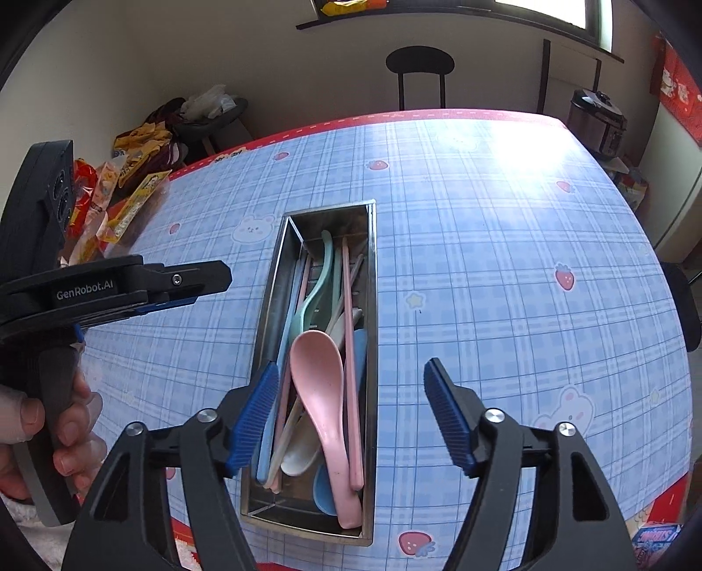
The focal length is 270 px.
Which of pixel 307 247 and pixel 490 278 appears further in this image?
pixel 307 247

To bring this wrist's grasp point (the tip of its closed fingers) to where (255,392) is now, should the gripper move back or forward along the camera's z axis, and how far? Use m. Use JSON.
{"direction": "back", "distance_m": 0.039}

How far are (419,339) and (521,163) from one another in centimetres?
29.9

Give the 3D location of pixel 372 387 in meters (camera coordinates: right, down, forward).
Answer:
(0.015, 0.062, 0.169)

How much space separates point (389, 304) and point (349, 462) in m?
0.139

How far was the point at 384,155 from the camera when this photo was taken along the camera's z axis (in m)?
0.350

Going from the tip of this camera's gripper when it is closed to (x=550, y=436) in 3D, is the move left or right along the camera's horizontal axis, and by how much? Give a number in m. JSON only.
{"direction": "right", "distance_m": 0.066}

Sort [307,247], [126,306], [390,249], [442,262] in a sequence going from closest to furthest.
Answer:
[126,306]
[442,262]
[390,249]
[307,247]

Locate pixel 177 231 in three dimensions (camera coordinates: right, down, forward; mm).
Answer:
(-293, -102, 383)

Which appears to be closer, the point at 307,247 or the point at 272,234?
the point at 307,247

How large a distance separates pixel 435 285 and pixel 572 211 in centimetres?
21.9

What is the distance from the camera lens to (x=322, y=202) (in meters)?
0.324

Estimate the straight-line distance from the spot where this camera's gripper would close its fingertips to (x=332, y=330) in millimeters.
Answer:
94

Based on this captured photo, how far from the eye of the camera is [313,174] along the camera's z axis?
362mm

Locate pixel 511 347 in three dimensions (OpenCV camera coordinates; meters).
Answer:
(0.136, 0.046, 0.194)

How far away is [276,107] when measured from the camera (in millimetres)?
987

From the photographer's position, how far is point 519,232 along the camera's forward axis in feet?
0.799

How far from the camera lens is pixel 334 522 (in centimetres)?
14.9

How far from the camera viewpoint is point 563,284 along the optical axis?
204 millimetres

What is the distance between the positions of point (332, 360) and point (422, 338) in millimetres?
80

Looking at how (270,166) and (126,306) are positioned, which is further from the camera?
(270,166)

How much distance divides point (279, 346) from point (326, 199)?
196 millimetres

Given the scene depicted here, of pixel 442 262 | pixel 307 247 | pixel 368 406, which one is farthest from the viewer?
pixel 307 247

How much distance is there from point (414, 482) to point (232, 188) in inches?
18.35

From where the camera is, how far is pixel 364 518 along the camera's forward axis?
12.6 centimetres

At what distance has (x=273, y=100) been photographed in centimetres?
95.6

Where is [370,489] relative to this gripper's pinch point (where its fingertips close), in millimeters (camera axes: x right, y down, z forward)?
(12, 86, 5)
